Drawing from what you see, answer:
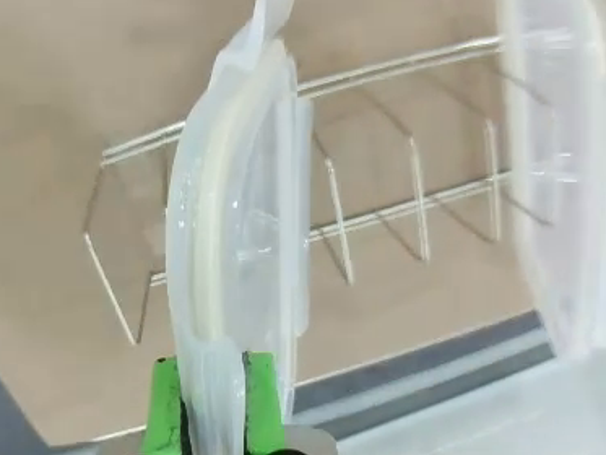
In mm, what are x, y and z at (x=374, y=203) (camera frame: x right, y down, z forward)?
(45, -15, 373)

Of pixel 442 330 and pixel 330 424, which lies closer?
pixel 442 330

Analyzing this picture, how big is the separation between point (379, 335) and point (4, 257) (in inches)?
10.39

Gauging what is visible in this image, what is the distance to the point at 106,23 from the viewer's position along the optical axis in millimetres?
298

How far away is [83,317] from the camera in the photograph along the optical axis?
372 millimetres

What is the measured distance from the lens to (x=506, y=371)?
5.327ft

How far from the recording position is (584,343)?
25.8 centimetres

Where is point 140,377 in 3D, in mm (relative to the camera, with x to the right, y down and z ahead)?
(-115, 107, 400)

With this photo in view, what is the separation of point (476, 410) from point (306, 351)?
130.0 centimetres

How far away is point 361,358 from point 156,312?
152mm

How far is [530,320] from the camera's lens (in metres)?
1.62

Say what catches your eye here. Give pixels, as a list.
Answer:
- clear plastic lid (233, 244)
- wire rack (419, 205)

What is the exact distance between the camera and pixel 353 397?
5.340 ft

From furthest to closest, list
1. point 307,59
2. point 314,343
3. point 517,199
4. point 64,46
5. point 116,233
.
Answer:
point 314,343, point 517,199, point 116,233, point 307,59, point 64,46

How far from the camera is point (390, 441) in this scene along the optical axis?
153.6cm

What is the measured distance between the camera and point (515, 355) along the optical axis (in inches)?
64.56

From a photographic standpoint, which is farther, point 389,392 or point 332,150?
point 389,392

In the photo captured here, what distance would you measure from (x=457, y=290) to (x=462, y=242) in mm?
38
